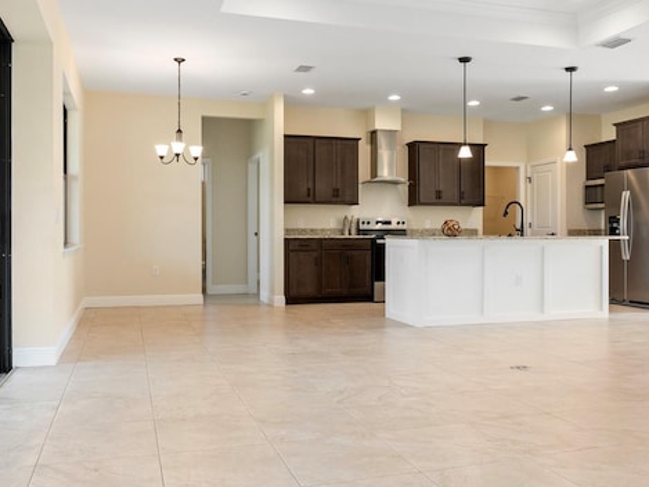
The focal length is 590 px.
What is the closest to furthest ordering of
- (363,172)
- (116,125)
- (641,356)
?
(641,356), (116,125), (363,172)

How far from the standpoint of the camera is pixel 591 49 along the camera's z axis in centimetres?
598

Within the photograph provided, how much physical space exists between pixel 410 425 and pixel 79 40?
4.66 m

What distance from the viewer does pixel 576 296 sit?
6.86 meters

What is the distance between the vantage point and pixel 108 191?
7.50 meters

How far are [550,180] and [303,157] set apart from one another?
406cm

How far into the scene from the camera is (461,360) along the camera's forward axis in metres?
4.57

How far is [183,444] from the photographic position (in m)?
2.67

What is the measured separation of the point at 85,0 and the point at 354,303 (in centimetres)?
514

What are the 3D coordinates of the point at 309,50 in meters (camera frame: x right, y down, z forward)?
(-0.15, -1.93, 5.88)

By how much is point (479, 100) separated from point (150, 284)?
514 cm

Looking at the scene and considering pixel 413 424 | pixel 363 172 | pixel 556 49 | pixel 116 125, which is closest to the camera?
pixel 413 424

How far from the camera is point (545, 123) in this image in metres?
9.57

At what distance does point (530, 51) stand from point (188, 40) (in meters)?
3.40

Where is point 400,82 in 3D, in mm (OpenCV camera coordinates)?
(924, -1968, 7233)

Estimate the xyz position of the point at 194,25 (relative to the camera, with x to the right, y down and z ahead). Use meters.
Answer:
(-1.15, -1.92, 5.14)

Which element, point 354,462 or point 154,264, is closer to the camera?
point 354,462

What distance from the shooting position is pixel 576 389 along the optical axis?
3.76 meters

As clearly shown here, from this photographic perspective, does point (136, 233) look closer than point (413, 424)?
No

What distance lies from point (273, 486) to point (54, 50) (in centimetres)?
364

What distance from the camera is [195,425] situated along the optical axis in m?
2.94

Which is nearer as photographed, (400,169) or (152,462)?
(152,462)

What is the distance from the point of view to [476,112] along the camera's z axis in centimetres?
914
